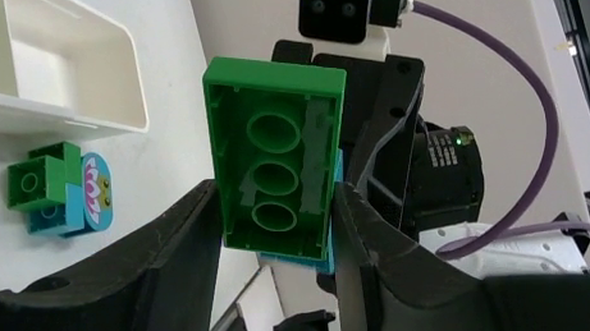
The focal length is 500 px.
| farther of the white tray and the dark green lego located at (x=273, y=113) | The white tray |
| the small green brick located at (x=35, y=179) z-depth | 34 cm |
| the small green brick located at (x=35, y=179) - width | 4 cm |
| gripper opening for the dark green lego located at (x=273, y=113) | 3 cm |
